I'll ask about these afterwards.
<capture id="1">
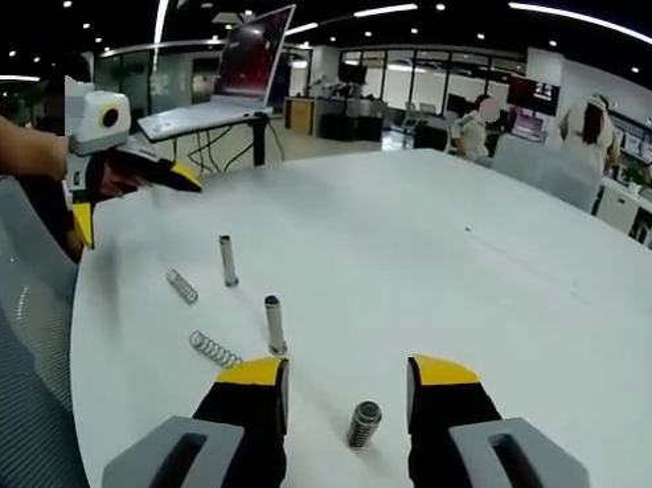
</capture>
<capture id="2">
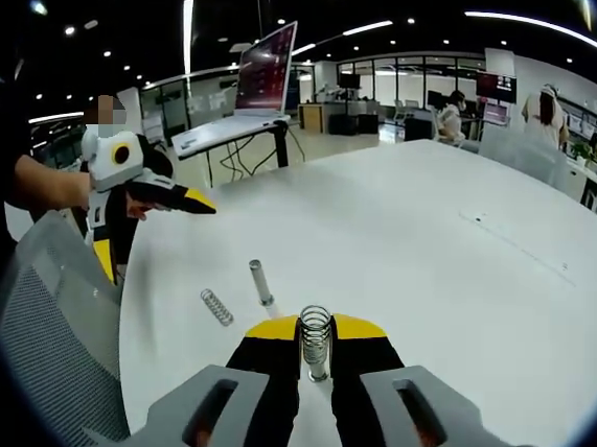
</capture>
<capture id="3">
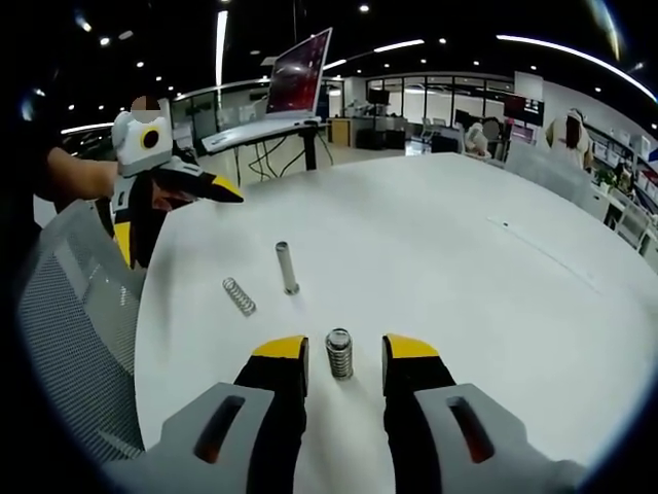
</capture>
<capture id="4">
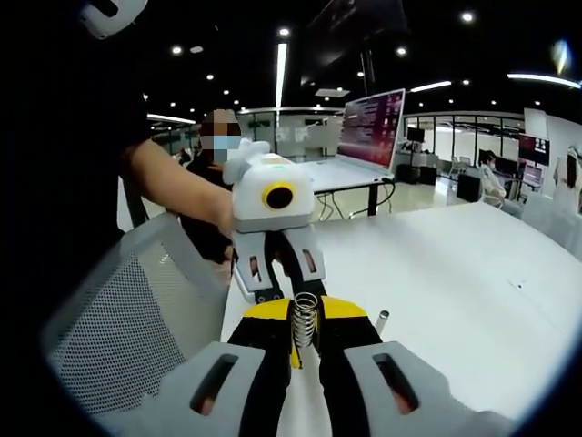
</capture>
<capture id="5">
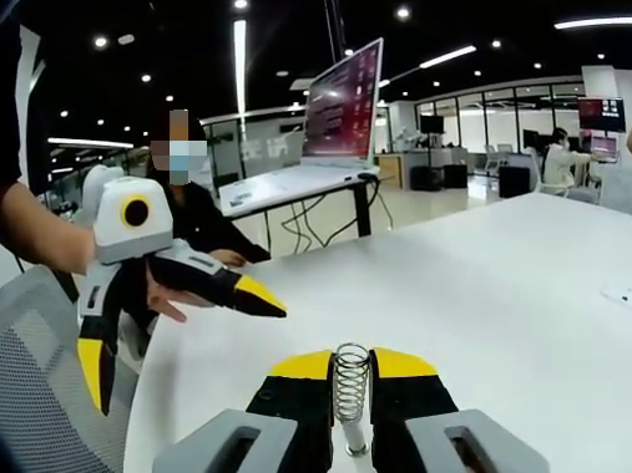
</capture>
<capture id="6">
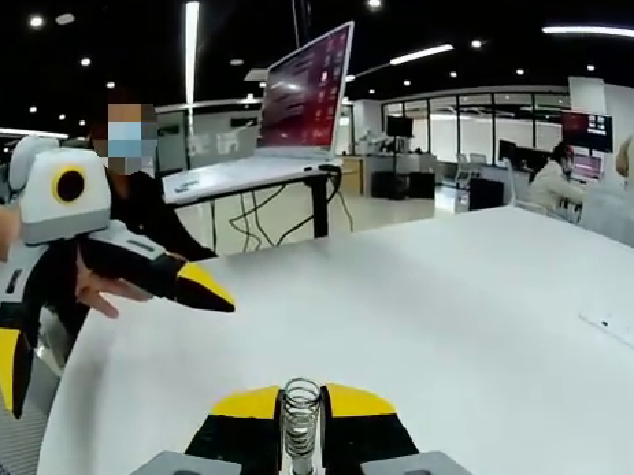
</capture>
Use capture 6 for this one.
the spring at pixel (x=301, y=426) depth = 0.11 m
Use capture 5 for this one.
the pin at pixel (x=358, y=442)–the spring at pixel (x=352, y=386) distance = 0.07 m
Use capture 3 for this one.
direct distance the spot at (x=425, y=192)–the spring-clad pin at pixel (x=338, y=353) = 0.42 m
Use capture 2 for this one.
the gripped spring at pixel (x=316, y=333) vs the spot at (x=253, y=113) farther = the spot at (x=253, y=113)
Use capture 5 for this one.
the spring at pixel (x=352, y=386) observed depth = 0.11 m
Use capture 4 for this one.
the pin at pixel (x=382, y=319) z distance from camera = 0.18 m
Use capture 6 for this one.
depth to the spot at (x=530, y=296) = 0.31 m
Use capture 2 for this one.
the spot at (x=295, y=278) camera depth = 0.26 m
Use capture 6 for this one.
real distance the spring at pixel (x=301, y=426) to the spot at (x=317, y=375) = 0.12 m
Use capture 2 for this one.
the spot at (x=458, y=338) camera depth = 0.16 m
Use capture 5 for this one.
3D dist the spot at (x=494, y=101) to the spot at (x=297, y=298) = 6.26 m
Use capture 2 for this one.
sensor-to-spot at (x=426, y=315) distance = 0.19 m
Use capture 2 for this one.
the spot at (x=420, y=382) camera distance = 0.04 m
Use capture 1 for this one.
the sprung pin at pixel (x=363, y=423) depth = 0.13 m
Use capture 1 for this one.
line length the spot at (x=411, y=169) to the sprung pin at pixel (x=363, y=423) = 0.74 m
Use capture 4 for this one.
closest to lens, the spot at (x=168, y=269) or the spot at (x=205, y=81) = the spot at (x=168, y=269)
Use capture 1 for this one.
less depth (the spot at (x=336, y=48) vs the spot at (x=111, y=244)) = the spot at (x=111, y=244)
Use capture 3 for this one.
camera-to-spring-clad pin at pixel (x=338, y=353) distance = 0.12 m
